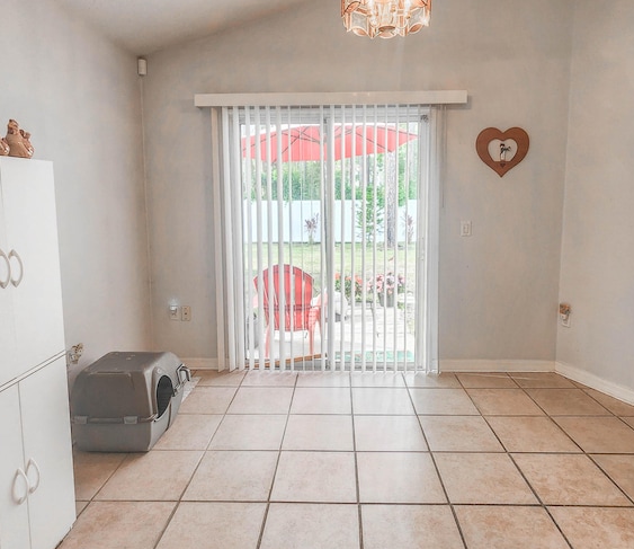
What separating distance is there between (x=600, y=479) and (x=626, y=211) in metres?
1.76

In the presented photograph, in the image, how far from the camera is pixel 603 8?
3.42 metres

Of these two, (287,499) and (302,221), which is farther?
(302,221)

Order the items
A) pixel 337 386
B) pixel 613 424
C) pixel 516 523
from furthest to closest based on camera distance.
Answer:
pixel 337 386
pixel 613 424
pixel 516 523

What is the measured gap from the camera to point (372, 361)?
13.2ft

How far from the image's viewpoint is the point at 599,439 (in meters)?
2.85

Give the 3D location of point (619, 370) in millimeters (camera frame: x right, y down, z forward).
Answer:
(2032, 642, 3408)

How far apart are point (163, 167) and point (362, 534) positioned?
3.00 metres

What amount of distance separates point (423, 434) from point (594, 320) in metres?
1.61

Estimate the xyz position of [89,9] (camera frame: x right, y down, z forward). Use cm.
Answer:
(-128, -149, 296)

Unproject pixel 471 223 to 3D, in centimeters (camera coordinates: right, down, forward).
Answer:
(117, -38, 389)

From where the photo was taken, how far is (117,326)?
3.52 m

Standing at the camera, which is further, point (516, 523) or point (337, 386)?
point (337, 386)

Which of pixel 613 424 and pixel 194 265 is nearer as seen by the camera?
pixel 613 424

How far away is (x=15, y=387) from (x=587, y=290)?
3.51 m

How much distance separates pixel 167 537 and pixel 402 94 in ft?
10.2

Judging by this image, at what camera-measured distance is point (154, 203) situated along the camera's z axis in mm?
4024

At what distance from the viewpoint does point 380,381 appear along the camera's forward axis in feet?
12.6

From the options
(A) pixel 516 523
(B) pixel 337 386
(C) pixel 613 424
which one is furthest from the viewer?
(B) pixel 337 386

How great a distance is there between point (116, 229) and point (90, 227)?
356 mm

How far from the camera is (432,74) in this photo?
3.78m

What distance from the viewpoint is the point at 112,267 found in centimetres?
344

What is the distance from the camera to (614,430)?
2.96 m
